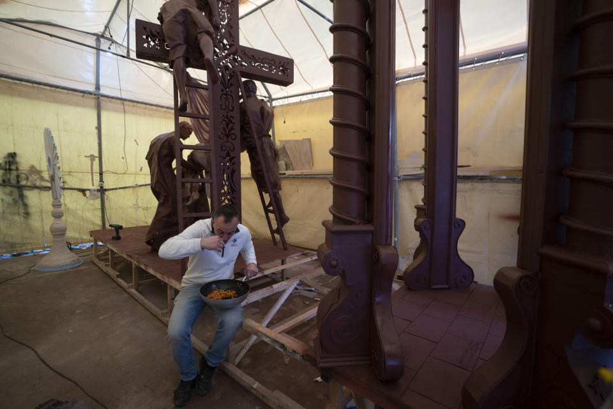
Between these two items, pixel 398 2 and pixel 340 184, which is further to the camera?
pixel 398 2

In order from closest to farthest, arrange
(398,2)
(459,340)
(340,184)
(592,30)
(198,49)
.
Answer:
1. (592,30)
2. (340,184)
3. (459,340)
4. (198,49)
5. (398,2)

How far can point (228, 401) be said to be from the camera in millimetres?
2146

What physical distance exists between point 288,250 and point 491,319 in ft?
9.36

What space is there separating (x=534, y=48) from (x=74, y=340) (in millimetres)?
4327

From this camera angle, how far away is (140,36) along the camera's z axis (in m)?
3.00

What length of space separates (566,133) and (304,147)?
5.16m

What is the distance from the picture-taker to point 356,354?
135 centimetres

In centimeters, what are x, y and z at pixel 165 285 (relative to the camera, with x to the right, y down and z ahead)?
(-234, 134, 438)

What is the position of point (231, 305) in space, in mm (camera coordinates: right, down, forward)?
(-604, 815, 2133)

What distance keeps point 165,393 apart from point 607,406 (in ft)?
9.02

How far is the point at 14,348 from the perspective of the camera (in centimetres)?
273

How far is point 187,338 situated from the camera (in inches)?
83.9

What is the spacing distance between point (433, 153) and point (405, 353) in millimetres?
1517

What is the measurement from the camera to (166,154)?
3.97m

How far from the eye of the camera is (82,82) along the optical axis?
629cm

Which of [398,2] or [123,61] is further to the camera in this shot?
[123,61]

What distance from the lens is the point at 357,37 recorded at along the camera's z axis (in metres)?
1.28

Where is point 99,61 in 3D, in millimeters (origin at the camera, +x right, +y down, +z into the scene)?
(-5059, -3495, 6488)

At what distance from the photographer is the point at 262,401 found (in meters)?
2.14

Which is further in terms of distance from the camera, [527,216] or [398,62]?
[398,62]

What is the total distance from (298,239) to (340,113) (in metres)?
5.08

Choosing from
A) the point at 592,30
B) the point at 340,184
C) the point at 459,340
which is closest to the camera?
the point at 592,30
